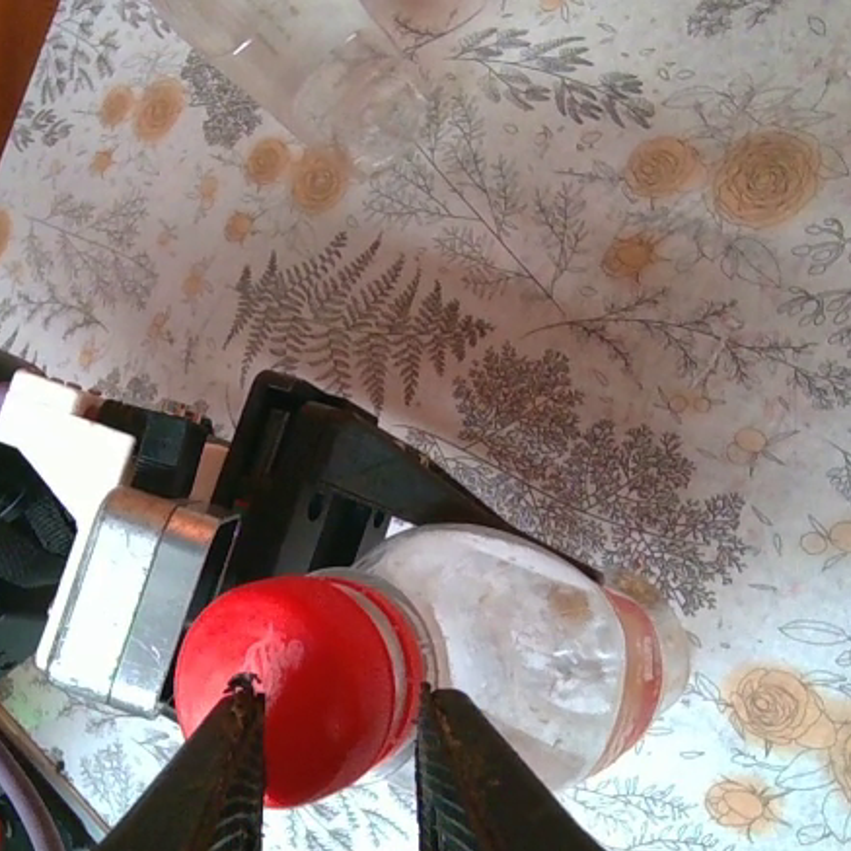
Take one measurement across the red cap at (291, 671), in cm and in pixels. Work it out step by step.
Real size ≈ 3.4 cm
Opposite edges: (211, 604), (389, 753)
Size in the image = √((389 − 211)² + (753 − 604)²) = 232 px
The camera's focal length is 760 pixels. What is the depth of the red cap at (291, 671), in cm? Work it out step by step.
Distance from the camera = focal length × real size / size in the image = 760 × 3.4 / 232 = 11.1 cm
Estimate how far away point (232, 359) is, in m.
0.430
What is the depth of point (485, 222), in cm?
35.8
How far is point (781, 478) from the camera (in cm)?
28.3
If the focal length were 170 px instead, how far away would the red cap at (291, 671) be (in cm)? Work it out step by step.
Distance from the camera = focal length × real size / size in the image = 170 × 3.4 / 232 = 2.5 cm
